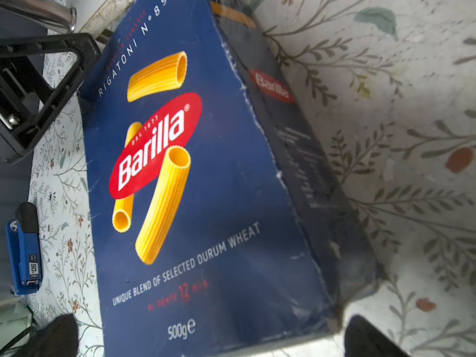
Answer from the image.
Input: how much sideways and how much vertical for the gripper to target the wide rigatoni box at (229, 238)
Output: right: 8 mm, up: 18 mm
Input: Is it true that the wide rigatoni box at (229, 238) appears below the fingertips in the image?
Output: no
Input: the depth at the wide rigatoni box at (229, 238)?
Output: 108 mm
